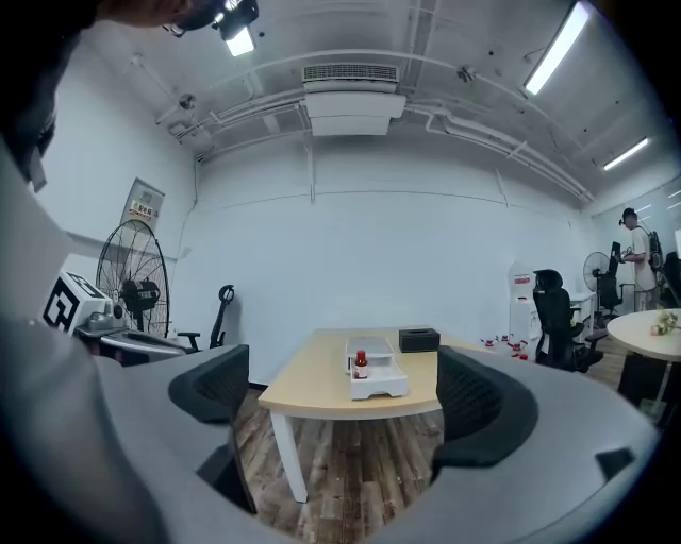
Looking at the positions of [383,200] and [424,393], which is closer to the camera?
[424,393]

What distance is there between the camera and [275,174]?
1669 mm

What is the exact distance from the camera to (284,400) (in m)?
0.393

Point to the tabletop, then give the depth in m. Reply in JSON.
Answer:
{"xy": [314, 384], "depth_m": 0.497}

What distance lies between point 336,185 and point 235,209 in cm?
121.6

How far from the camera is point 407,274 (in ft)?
4.777

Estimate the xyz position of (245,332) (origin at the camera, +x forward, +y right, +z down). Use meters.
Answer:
(1.464, -0.990, 0.646)

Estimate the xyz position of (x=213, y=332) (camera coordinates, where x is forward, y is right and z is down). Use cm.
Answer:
(109.5, -107.2, 52.5)

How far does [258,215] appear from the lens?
161.4 centimetres

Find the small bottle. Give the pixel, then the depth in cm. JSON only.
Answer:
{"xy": [361, 367], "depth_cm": 50.6}

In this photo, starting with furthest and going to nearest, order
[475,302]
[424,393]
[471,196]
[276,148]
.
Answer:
[276,148] > [471,196] > [475,302] > [424,393]

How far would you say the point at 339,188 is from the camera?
1603 millimetres

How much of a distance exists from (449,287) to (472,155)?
1.973 metres

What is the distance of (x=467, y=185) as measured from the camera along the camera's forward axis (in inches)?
60.92

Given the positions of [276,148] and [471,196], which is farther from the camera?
[276,148]

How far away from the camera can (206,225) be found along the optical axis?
5.394ft

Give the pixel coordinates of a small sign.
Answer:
(144,199)

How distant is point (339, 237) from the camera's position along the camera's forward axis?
1.534 m

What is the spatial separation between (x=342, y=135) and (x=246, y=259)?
1916mm

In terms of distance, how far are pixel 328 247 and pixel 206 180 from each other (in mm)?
2114

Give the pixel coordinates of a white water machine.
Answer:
[520,309]
